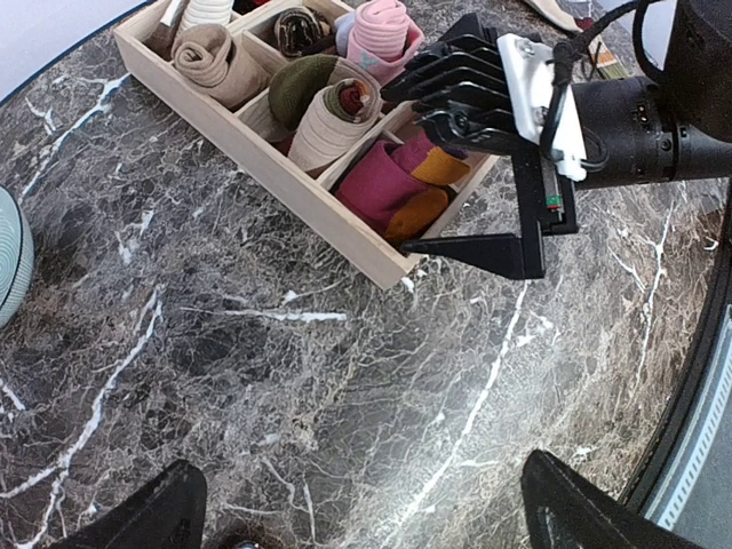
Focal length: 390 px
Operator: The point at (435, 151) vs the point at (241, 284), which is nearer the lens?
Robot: The point at (435, 151)
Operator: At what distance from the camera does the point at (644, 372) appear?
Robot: 0.32 m
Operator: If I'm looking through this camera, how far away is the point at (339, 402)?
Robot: 0.26 m
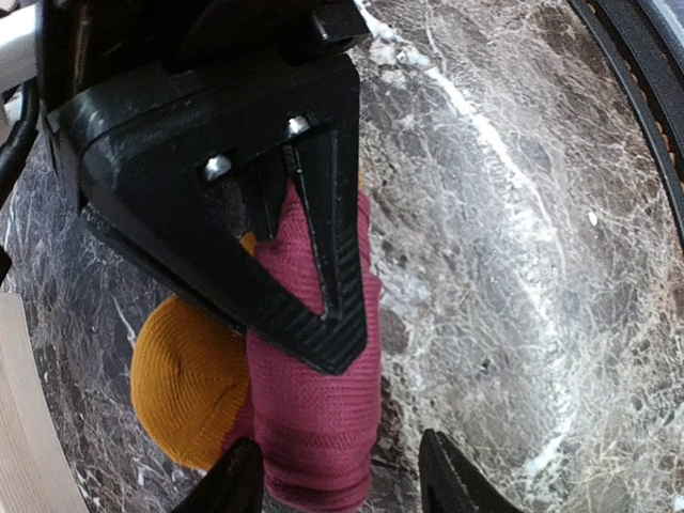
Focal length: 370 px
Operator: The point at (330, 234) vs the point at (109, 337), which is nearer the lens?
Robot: The point at (330, 234)
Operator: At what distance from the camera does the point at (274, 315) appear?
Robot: 0.08 m
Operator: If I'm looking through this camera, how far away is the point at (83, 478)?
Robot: 0.15 m
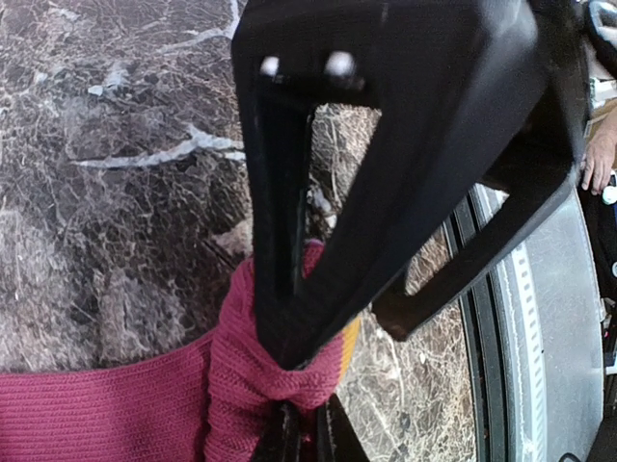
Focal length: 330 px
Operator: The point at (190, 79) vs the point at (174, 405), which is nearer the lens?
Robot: The point at (174, 405)
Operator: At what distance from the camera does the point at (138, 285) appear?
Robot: 0.09 m
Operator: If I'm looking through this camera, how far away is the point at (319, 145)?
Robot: 0.15 m
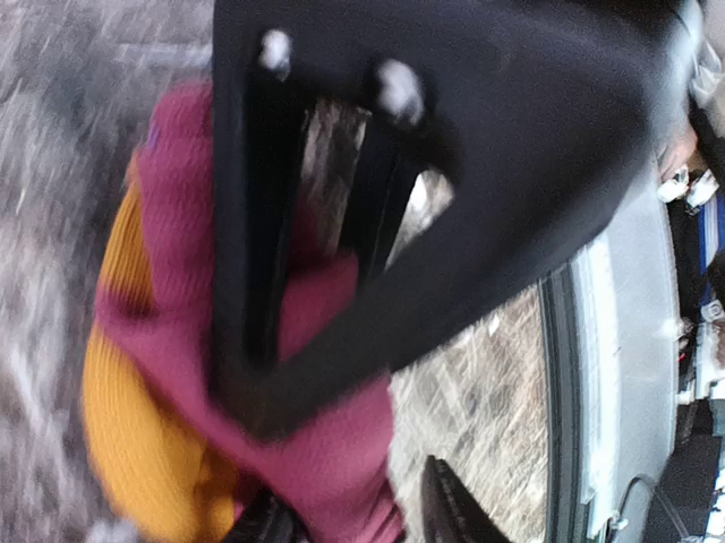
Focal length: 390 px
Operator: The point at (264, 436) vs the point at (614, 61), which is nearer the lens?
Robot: The point at (614, 61)
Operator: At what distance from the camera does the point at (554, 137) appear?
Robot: 0.03 m
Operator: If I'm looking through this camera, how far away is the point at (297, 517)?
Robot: 0.07 m
